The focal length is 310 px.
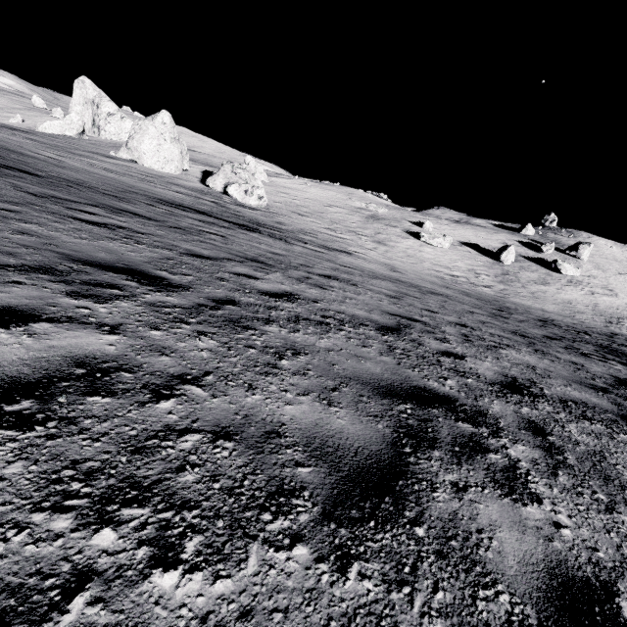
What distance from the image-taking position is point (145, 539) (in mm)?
1268

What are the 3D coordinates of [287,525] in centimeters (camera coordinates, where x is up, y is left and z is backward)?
(-103, 13, -152)

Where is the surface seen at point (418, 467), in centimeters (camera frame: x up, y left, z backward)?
(-111, -76, -226)

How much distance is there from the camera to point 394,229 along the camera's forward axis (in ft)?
120

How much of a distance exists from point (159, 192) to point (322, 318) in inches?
618

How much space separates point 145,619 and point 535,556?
6.71 feet

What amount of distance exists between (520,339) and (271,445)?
10117mm

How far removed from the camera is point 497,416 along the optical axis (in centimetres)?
359

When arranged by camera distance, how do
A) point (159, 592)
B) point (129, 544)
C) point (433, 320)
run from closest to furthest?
point (159, 592) → point (129, 544) → point (433, 320)

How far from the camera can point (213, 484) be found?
5.26ft

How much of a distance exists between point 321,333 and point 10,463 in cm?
338

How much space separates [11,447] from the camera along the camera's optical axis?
1.44 metres

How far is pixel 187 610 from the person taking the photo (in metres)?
1.10

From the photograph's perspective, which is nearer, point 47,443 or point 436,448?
point 47,443

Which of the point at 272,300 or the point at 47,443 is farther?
the point at 272,300

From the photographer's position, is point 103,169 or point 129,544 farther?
point 103,169

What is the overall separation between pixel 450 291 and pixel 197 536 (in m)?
19.2

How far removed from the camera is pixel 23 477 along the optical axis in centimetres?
133

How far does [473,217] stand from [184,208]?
72559 millimetres

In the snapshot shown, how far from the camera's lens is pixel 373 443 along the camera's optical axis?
7.77 feet

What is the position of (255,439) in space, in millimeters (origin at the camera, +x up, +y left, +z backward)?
(-806, 373, -2008)

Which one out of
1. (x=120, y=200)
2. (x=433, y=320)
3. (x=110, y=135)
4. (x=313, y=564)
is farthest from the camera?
(x=110, y=135)

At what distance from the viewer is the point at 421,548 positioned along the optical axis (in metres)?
1.64
